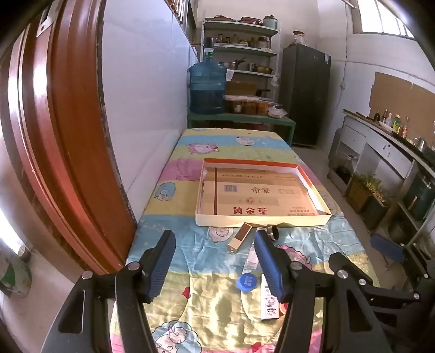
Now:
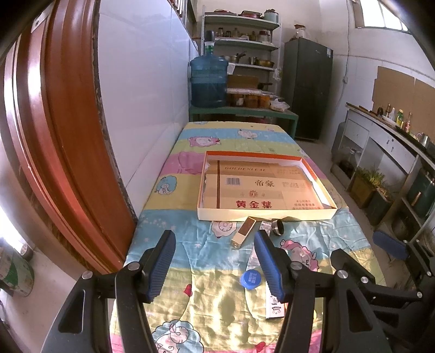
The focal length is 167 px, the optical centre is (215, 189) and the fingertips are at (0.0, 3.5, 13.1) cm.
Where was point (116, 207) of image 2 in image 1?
[117, 211]
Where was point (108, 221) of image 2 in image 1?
[110, 225]
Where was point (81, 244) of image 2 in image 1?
[82, 247]
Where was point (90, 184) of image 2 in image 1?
[94, 189]
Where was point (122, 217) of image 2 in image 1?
[123, 221]
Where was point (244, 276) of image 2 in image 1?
[240, 279]
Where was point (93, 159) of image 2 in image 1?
[96, 165]
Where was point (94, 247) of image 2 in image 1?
[95, 250]
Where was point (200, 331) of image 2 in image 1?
[198, 332]
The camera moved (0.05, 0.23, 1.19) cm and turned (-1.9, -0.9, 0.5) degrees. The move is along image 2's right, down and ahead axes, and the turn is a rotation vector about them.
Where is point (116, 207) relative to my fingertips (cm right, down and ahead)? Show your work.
Match in image 1: (117, 211)
Lens distortion: too large to triangulate
Depth by eye ≈ 23.2 cm
Right of the camera ≈ -15.7 cm
Down from the camera ≈ 2.9 cm
From the fingertips = (right, down, depth) - fingertips = (-15.7, 2.9, 23.2) - (0.0, 3.5, 13.1) = (-15.7, -0.6, 10.1) cm
Is that point where the fingertips would close? no
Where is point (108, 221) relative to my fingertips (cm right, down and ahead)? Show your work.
Match in image 1: (110, 225)
Lens distortion: too large to triangulate
Depth by eye ≈ 21.0 cm
Right of the camera ≈ -15.9 cm
Down from the camera ≈ 4.8 cm
From the fingertips = (right, down, depth) - fingertips = (-15.9, 4.8, 21.0) - (0.0, 3.5, 13.1) = (-15.9, 1.3, 7.9) cm
Is that point where the fingertips would close? no
